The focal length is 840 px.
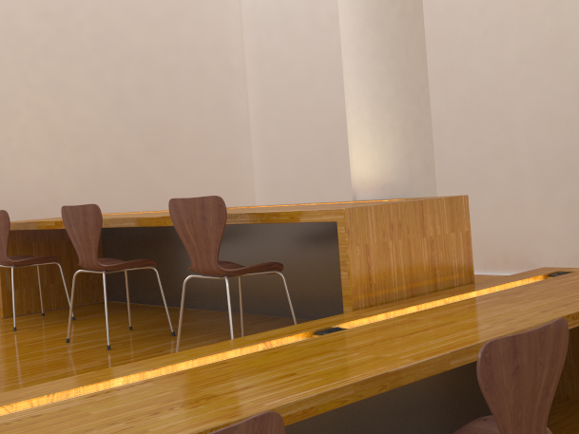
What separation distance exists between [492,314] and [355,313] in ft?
1.66

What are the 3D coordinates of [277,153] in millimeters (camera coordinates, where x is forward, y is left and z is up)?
(7255, 105, 549)

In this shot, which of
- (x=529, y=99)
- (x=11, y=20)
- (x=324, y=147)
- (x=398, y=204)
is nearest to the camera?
(x=398, y=204)

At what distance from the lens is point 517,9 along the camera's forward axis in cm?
535

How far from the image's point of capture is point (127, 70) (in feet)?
22.0

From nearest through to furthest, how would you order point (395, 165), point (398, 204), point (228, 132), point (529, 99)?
1. point (398, 204)
2. point (395, 165)
3. point (529, 99)
4. point (228, 132)

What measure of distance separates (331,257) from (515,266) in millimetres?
1830

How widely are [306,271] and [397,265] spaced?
1143mm

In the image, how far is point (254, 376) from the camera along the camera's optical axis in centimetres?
217

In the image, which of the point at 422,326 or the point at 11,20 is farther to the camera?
the point at 11,20

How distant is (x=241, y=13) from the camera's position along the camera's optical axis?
7460 millimetres

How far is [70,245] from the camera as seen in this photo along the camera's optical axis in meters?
5.81

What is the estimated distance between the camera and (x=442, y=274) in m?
3.48

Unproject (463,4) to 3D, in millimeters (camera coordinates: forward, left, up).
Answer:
(5664, -1191, 1459)

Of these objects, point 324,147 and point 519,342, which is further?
point 324,147

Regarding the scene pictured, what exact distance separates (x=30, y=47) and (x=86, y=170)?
0.98m

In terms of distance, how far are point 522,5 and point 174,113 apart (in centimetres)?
300

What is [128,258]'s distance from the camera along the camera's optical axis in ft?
18.7

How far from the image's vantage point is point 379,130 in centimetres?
403

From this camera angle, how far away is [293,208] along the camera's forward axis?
3.60m

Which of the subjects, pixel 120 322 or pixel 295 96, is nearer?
pixel 120 322

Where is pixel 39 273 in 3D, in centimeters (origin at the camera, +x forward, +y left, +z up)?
(540, 156, -35)

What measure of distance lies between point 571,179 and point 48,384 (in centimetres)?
380
